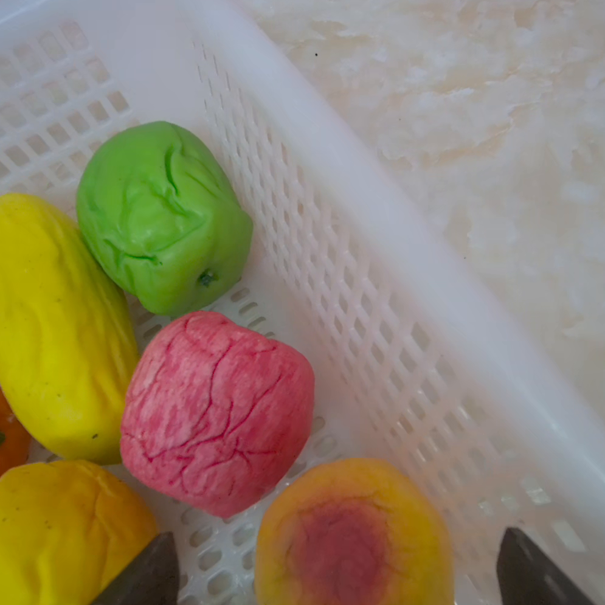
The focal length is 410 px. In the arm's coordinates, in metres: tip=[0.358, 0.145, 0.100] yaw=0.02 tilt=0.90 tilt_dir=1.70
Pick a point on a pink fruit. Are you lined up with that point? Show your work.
Pink fruit: at (217, 412)
Spot straight below the gripper: (341, 545)
Error right in the image ≈ -0.038 m
Error up in the image ≈ 0.035 m
Image right, in the arm's axes = (cos(yaw), sin(yaw)) = (cos(0.02), sin(0.02)) = (1.000, 0.020)
Image up, in the arm's axes = (-sin(yaw), cos(yaw)) = (-0.020, 1.000)
Move = error right × image right + error up × image up = -0.038 × (1.000, 0.020) + 0.035 × (-0.020, 1.000) = (-0.039, 0.034) m
New position = tip + move = (0.358, 0.145) + (-0.039, 0.034) = (0.319, 0.179) m
Length of the move = √((-0.039)² + 0.034²) = 0.052 m
Lined up (within 0.02 m)? 0.052 ≥ 0.02, so no
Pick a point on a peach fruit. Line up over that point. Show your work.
Peach fruit: at (354, 571)
Spot straight below the gripper: (341, 545)
Error right in the image ≈ 0.004 m
Error up in the image ≈ -0.005 m
Image right, in the arm's axes = (cos(yaw), sin(yaw)) = (cos(0.02), sin(0.02)) = (1.000, 0.020)
Image up, in the arm's axes = (-sin(yaw), cos(yaw)) = (-0.020, 1.000)
Move = error right × image right + error up × image up = 0.004 × (1.000, 0.020) + (-0.005) × (-0.020, 1.000) = (0.004, -0.005) m
New position = tip + move = (0.358, 0.145) + (0.004, -0.005) = (0.362, 0.140) m
Length of the move = √(0.004² + (-0.005)²) = 0.006 m
Lined up already (within 0.02 m)? 0.006 < 0.02, so yes
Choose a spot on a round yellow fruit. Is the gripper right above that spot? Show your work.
Round yellow fruit: at (24, 579)
Spot straight below the gripper: (341, 545)
Error right in the image ≈ -0.089 m
Error up in the image ≈ -0.007 m
Image right, in the arm's axes = (cos(yaw), sin(yaw)) = (cos(0.02), sin(0.02)) = (1.000, 0.020)
Image up, in the arm's axes = (-sin(yaw), cos(yaw)) = (-0.020, 1.000)
Move = error right × image right + error up × image up = -0.089 × (1.000, 0.020) + (-0.007) × (-0.020, 1.000) = (-0.089, -0.009) m
New position = tip + move = (0.358, 0.145) + (-0.089, -0.009) = (0.269, 0.136) m
Length of the move = √((-0.089)² + (-0.009)²) = 0.089 m
Lined up (within 0.02 m)? 0.089 ≥ 0.02, so no
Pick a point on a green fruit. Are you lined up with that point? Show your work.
Green fruit: at (161, 214)
Spot straight below the gripper: (341, 545)
Error right in the image ≈ -0.070 m
Error up in the image ≈ 0.109 m
Image right, in the arm's axes = (cos(yaw), sin(yaw)) = (cos(0.02), sin(0.02)) = (1.000, 0.020)
Image up, in the arm's axes = (-sin(yaw), cos(yaw)) = (-0.020, 1.000)
Move = error right × image right + error up × image up = -0.070 × (1.000, 0.020) + 0.109 × (-0.020, 1.000) = (-0.072, 0.108) m
New position = tip + move = (0.358, 0.145) + (-0.072, 0.108) = (0.286, 0.253) m
Length of the move = √((-0.072)² + 0.108²) = 0.130 m
Lined up (within 0.02 m)? 0.130 ≥ 0.02, so no
